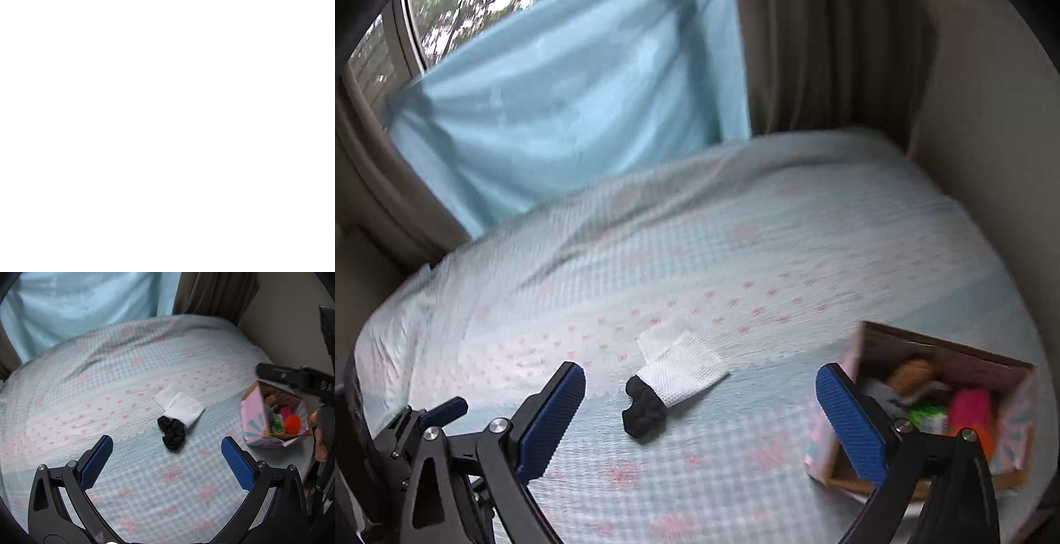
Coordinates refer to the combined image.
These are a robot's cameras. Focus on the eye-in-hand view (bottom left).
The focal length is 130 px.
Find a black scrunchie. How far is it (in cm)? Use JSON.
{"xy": [171, 434], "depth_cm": 29.0}
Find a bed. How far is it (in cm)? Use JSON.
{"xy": [125, 366], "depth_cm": 40.3}
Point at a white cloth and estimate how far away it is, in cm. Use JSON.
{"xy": [181, 408], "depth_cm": 34.7}
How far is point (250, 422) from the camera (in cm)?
31.5
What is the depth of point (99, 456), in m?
0.081
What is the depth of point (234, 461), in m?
0.081
